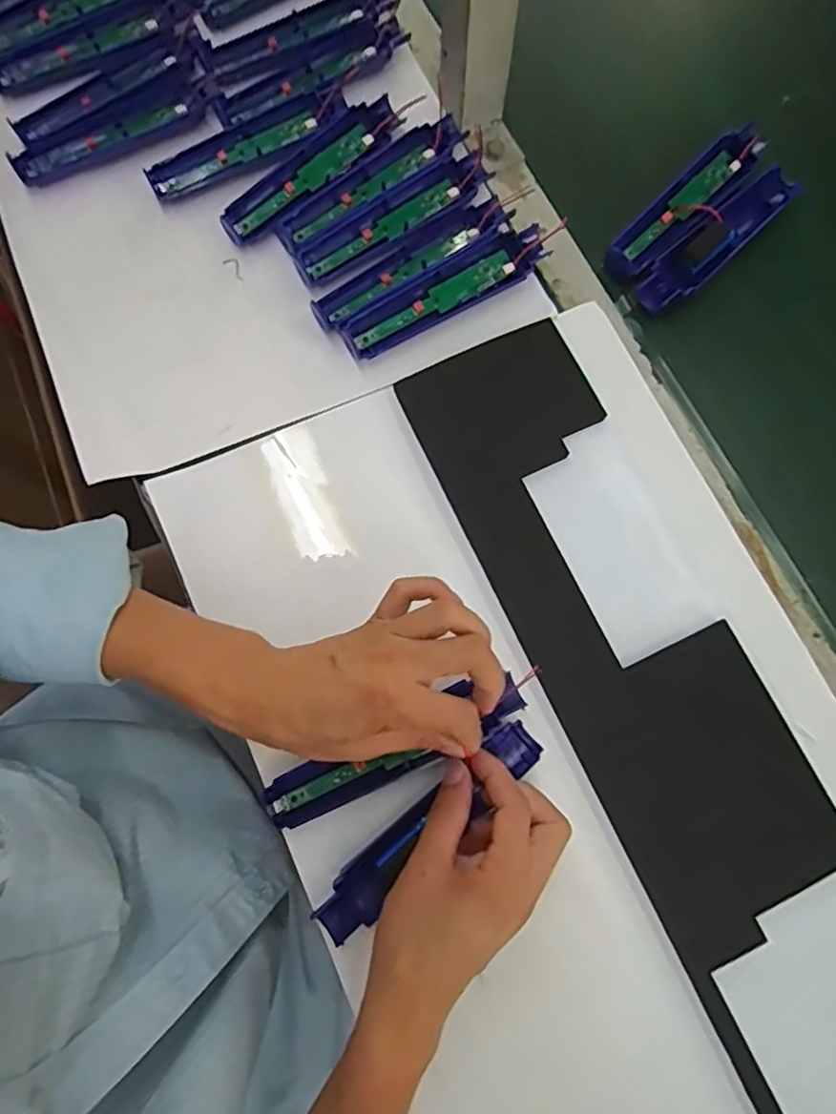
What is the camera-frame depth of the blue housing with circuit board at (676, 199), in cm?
49.6
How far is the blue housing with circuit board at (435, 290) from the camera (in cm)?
46.2
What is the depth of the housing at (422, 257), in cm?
46.5
